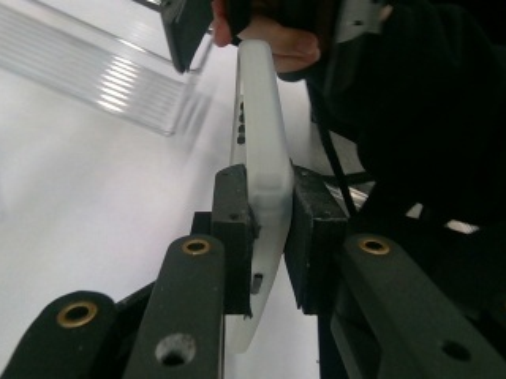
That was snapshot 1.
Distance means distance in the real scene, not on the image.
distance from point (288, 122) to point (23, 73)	282 mm
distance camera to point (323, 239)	78 mm
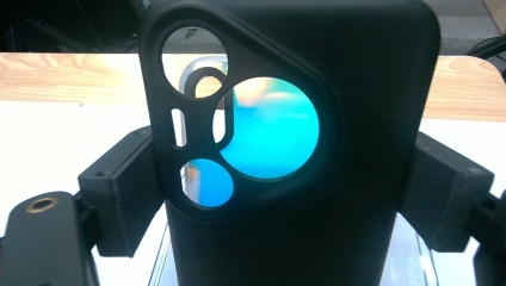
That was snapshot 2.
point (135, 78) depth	301 mm
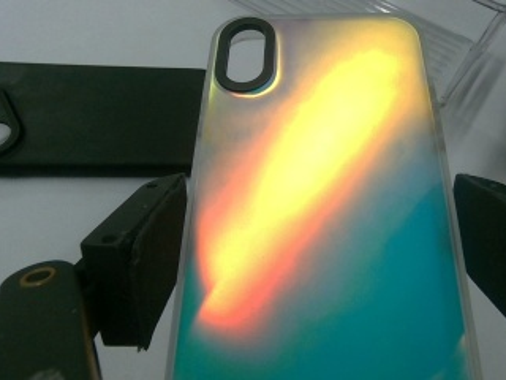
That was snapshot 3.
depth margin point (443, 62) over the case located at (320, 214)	165 mm
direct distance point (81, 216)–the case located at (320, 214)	139 mm
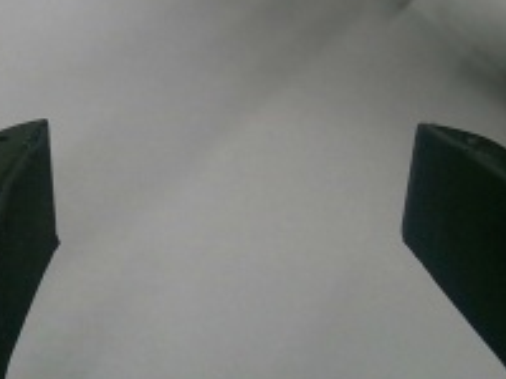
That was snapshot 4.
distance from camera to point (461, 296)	101 mm
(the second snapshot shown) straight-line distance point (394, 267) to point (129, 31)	1526 mm
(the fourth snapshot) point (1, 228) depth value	73 mm
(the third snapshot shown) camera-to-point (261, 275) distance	75 mm
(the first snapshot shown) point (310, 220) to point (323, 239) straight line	5 mm
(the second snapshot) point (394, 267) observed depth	149 mm
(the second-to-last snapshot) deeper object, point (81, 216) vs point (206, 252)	Point (81, 216)
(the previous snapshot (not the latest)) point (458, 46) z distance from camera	253 mm
